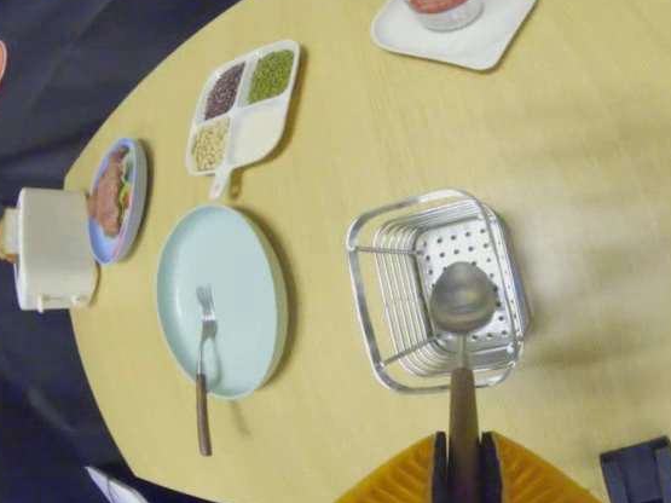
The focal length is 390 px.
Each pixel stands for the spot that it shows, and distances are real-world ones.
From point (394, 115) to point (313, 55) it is 15.1cm.
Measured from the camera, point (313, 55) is 37.2cm away.
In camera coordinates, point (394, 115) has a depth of 30.8cm.
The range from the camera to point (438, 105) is 28.7cm.
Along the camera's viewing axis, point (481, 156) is 26.4cm out.
